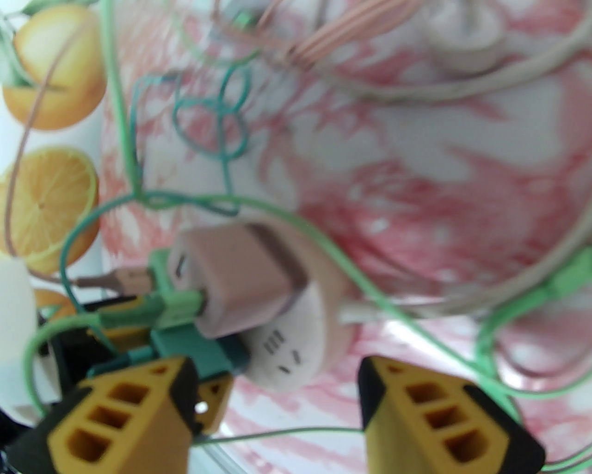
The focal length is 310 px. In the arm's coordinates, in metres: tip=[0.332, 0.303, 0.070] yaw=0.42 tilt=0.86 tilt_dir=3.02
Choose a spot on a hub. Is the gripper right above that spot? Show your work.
Hub: pixel (300, 342)
Where the gripper would land: (372, 325)
Offset right in the image ≈ -0.027 m
Offset up in the image ≈ -0.010 m
Image right, in the arm's axes = (cos(yaw), sin(yaw)) = (cos(0.42), sin(0.42)) = (0.913, 0.408)
Image up, in the arm's axes = (-sin(yaw), cos(yaw)) = (-0.408, 0.913)
Move = offset right * image right + offset up * image up = -0.027 * (0.913, 0.408) + (-0.010) * (-0.408, 0.913) = (-0.021, -0.020) m
Goal = tip + move = (0.332, 0.303) + (-0.021, -0.020) = (0.311, 0.283) m
Length of the move = sqrt((-0.021)^2 + (-0.020)^2) = 0.029 m
Lined up (within 0.02 m)? 0.029 >= 0.02, so no
